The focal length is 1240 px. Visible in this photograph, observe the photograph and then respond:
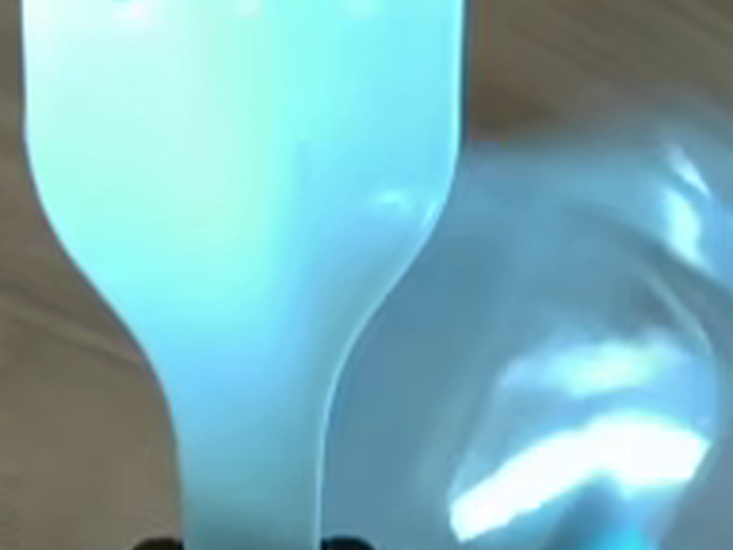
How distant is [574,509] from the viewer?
1.154 feet

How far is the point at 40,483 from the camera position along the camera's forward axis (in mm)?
296

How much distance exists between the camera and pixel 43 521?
11.70 inches

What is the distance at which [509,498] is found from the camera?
1.128ft

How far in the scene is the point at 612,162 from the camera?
1.128ft

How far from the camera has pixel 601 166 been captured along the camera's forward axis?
13.48 inches
